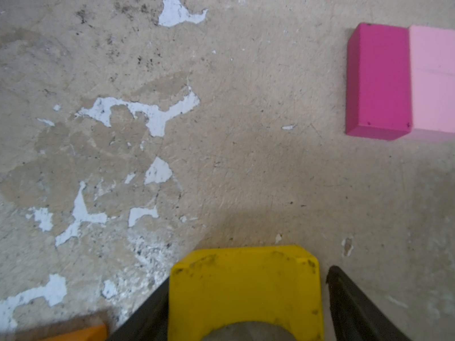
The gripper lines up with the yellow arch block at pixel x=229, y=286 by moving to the left.
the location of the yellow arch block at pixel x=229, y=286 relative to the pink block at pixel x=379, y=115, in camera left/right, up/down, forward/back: 8 cm left, 7 cm down and 2 cm back
